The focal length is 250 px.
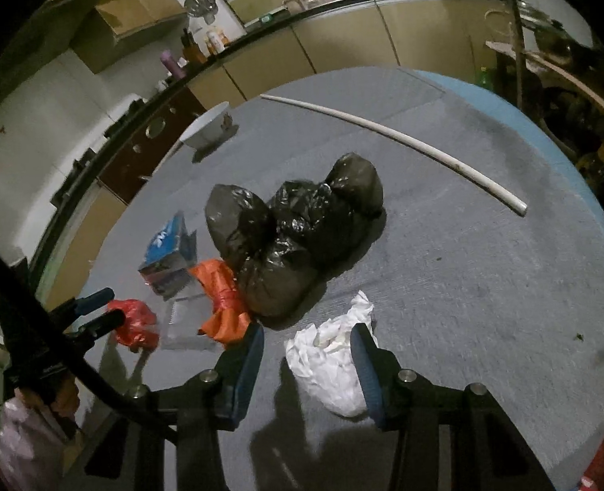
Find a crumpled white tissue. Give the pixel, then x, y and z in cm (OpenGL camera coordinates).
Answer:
(333, 363), at (1.4, -5.1, -9.9)

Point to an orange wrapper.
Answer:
(222, 302)

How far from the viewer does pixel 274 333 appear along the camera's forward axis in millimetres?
163

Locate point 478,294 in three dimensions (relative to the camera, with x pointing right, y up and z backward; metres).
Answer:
(0.103, -0.027, -0.116)

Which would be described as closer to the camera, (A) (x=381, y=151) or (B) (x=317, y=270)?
(B) (x=317, y=270)

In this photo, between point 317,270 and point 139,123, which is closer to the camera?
point 317,270

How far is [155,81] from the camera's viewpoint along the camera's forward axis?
120.8cm

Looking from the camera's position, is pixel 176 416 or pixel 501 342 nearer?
pixel 176 416

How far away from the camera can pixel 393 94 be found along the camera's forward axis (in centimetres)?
27.6

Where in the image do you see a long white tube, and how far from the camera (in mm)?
[403,138], 211 mm

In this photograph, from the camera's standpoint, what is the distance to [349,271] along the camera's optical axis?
0.540 ft

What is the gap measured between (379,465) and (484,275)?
4.95 inches

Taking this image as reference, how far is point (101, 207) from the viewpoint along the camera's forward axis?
1.685ft

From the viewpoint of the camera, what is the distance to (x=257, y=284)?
146mm

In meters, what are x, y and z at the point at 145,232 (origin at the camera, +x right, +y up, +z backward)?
(-0.276, 0.027, -0.375)

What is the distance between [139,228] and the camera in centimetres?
40.5

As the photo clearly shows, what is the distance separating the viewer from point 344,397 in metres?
0.095

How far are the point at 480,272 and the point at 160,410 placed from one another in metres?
0.173

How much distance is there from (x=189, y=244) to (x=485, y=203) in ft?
0.934

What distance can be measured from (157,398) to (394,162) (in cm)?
23.2
